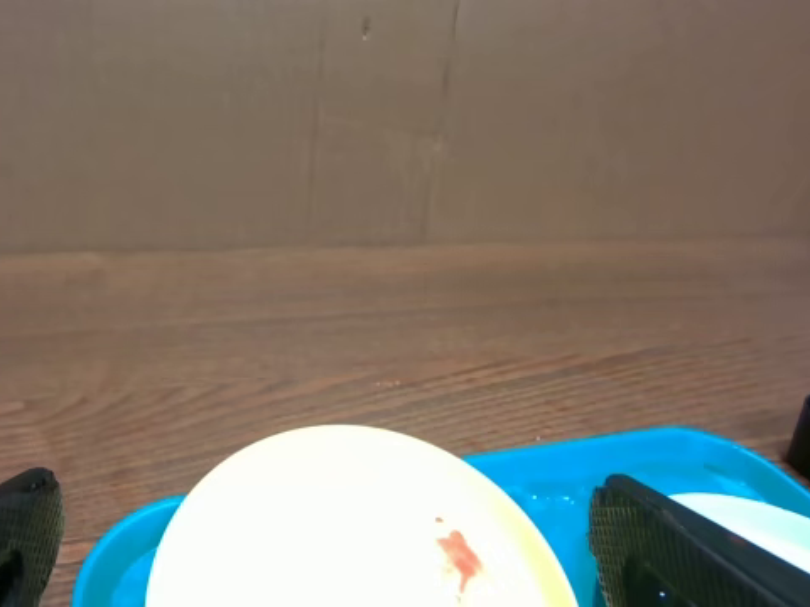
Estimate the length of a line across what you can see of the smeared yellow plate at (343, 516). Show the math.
Real size ~ 17.3 cm
Edge pixels: (174, 516), (525, 516)
Size in the image = 525 - 174 = 351 px
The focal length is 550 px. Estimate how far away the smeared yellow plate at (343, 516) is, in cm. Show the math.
Depth = focal length * real size / size in the image = 550 * 17.3 / 351 = 27.1 cm
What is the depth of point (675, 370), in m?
0.469
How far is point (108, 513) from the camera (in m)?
0.298
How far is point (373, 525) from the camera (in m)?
0.285
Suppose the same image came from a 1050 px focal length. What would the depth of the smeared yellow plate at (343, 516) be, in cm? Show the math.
Depth = focal length * real size / size in the image = 1050 * 17.3 / 351 = 51.8 cm
